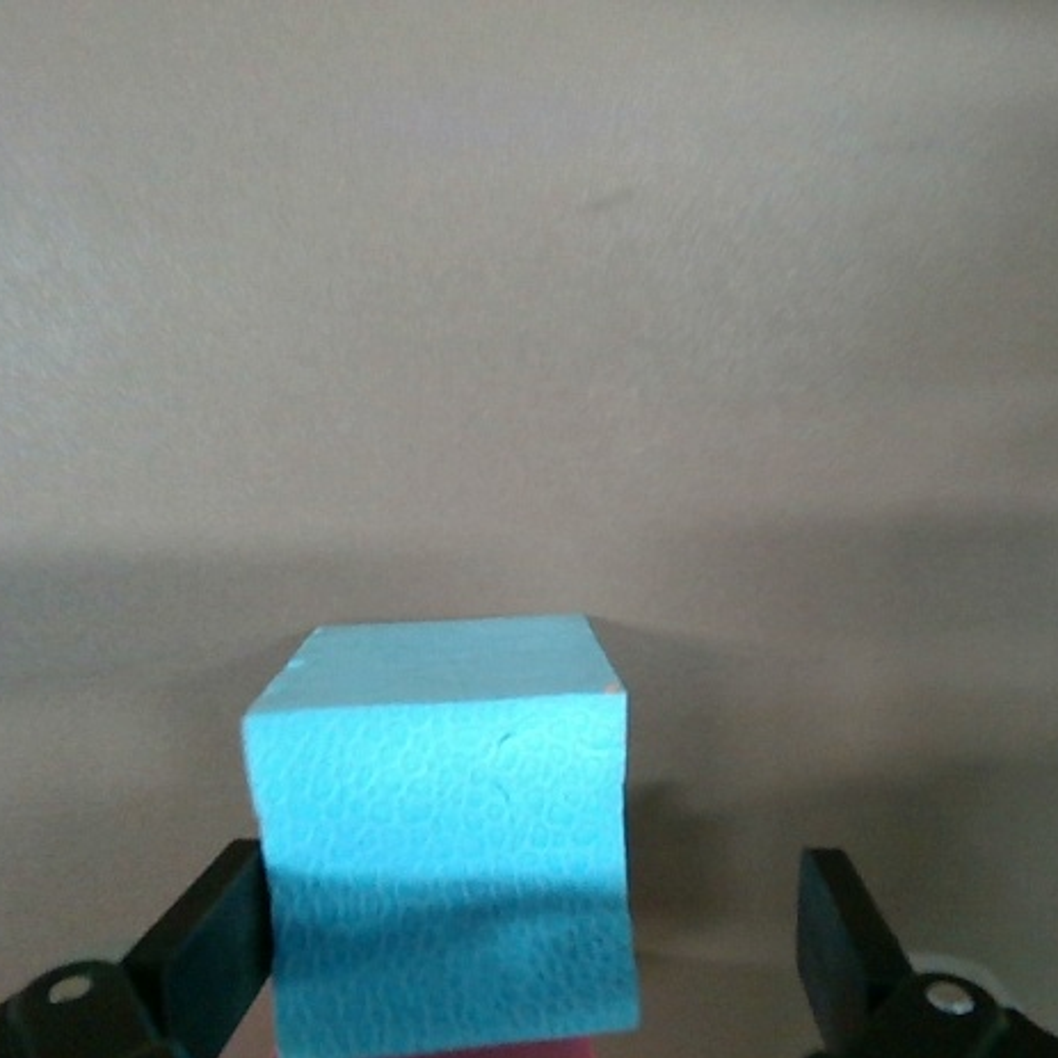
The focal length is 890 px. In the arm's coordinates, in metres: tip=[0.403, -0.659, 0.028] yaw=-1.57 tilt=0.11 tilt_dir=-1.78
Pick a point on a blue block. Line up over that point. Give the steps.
Blue block: at (449, 832)
Where the gripper would land: (541, 893)
Gap right in the image: about -0.015 m
Gap up in the image: about 0.022 m
Image right, in the arm's axes = (cos(yaw), sin(yaw)) = (cos(-1.57), sin(-1.57)) = (0.001, -1.000)
Image up, in the arm's axes = (-sin(yaw), cos(yaw)) = (1.000, 0.001)
Move = gap right * image right + gap up * image up = -0.015 * (0.001, -1.000) + 0.022 * (1.000, 0.001) = (0.022, 0.015) m
New position = tip + move = (0.403, -0.659) + (0.022, 0.015) = (0.425, -0.644) m
Distance to move = sqrt(0.022^2 + 0.015^2) = 0.027 m
Lined up before the move (within 0.02 m)? 0.027 >= 0.02, so no
